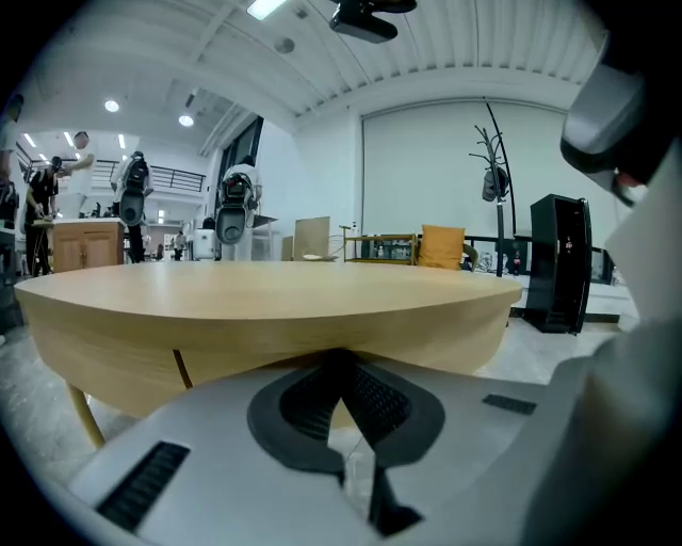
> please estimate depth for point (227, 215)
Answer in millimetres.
1430 mm
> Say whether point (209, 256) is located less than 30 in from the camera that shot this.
no
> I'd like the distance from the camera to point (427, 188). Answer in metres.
1.561 m
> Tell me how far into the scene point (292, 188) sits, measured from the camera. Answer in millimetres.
2318 mm
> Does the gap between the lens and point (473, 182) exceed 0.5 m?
yes
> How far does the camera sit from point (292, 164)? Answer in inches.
90.4 in
